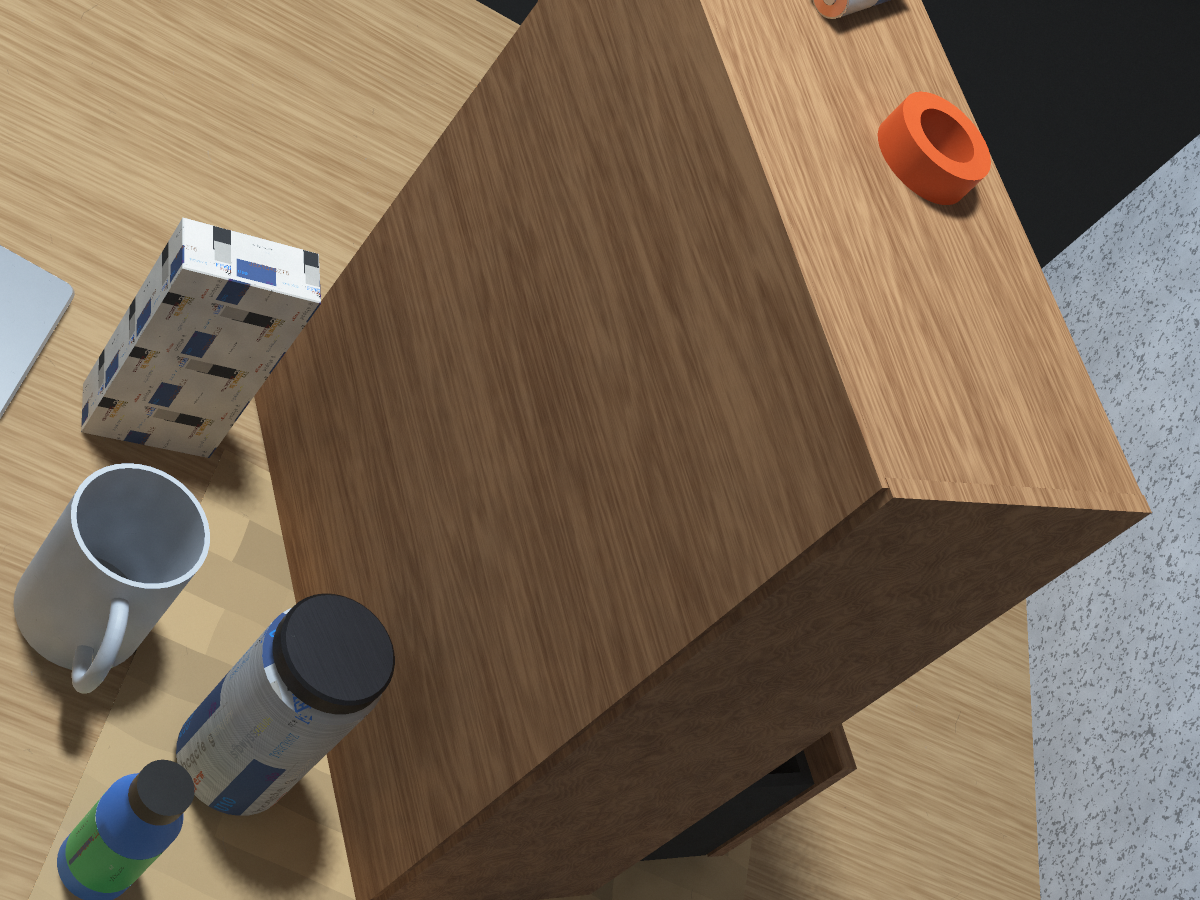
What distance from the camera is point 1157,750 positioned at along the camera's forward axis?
1.32 m

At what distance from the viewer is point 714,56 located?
0.83 meters

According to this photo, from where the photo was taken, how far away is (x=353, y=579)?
109.1 centimetres

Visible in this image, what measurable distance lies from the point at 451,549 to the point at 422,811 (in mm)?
146

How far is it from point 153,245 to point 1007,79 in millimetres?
2393

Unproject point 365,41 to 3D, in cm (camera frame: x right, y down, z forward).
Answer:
(-18.8, -32.7, 147.3)

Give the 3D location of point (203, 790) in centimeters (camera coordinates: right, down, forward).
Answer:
(-22.3, 19.1, 103.3)

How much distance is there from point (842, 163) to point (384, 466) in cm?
35.9

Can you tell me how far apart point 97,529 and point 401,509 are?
179 mm

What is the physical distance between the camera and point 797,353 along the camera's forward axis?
2.541 feet

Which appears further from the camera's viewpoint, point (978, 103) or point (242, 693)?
point (978, 103)

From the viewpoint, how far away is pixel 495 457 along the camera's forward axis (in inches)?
38.09

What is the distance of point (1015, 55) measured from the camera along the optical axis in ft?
11.15

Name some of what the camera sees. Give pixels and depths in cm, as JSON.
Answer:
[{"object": "bottle", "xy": [125, 831], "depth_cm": 92.5}, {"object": "jar", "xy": [286, 703], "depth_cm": 95.4}]

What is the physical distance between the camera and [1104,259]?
5.453 ft

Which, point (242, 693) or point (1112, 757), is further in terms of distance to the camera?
point (1112, 757)

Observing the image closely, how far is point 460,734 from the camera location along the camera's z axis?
98.0 cm

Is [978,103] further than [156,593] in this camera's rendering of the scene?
Yes
